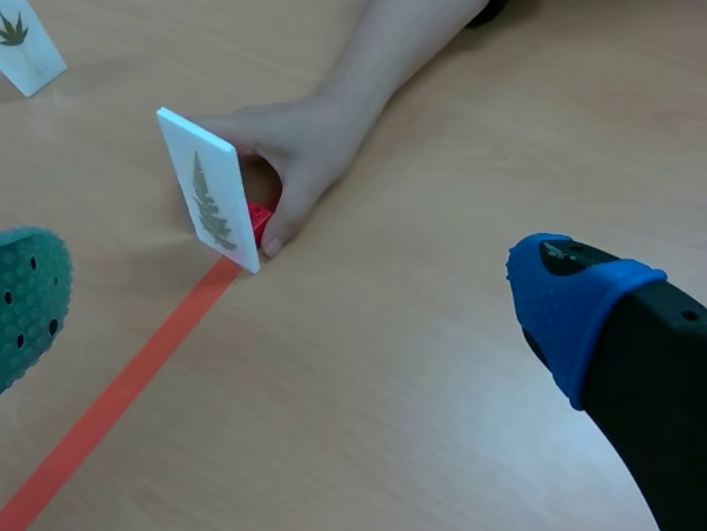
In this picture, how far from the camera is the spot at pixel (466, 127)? Approximately 45.2 cm.
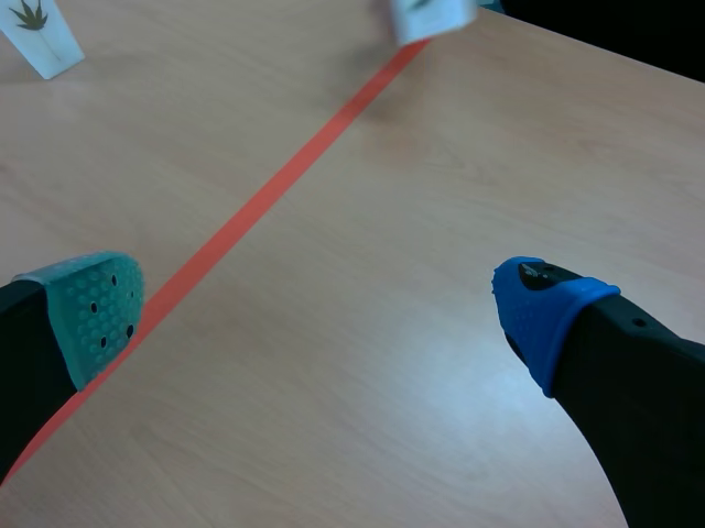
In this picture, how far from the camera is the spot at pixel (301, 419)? Approximately 28.6 cm.
